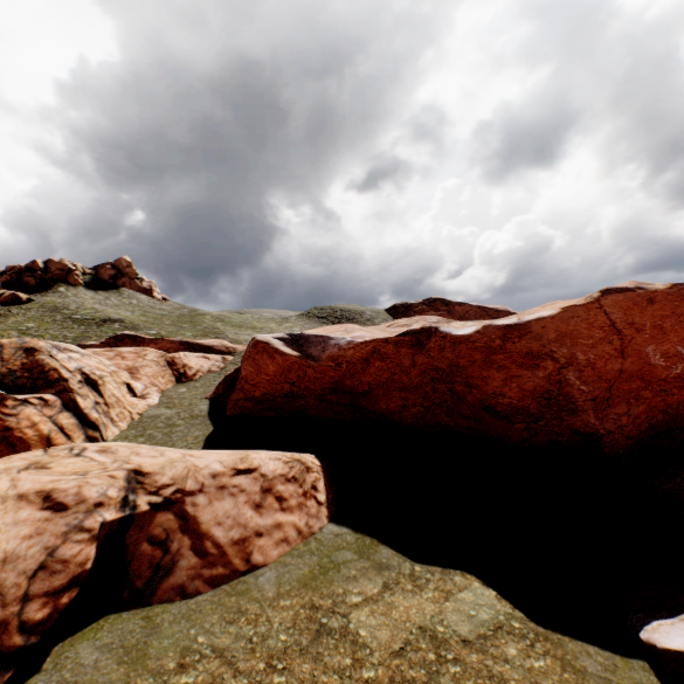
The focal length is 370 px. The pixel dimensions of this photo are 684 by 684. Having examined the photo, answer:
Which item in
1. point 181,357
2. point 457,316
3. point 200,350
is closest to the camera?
point 181,357

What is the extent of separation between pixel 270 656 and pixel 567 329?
17261 millimetres

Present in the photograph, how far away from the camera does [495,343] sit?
18304 millimetres

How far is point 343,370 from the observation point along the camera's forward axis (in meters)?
21.9

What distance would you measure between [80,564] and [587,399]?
20810 millimetres

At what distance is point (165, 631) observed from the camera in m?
9.88

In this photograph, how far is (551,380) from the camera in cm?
1810

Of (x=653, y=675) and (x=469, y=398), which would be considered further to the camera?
(x=469, y=398)

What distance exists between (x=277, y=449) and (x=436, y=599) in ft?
37.7

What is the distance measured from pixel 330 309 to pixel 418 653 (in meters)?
62.3

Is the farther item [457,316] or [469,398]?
[457,316]

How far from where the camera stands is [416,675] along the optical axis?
29.5 ft

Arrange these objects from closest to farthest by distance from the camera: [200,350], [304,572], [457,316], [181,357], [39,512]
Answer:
1. [39,512]
2. [304,572]
3. [181,357]
4. [200,350]
5. [457,316]

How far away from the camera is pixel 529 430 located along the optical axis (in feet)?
65.1

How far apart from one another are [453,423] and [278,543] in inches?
493

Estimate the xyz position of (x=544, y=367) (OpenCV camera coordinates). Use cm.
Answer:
(973, 127, 1797)

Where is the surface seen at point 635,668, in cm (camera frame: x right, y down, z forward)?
(728, 810, 920)

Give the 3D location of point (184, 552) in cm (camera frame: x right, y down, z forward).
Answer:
(-497, 666, 1172)

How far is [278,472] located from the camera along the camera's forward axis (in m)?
15.1

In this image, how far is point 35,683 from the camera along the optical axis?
8.29m

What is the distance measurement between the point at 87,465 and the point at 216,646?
7.34 meters

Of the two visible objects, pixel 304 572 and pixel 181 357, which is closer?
pixel 304 572

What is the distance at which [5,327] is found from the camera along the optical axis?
45324 mm
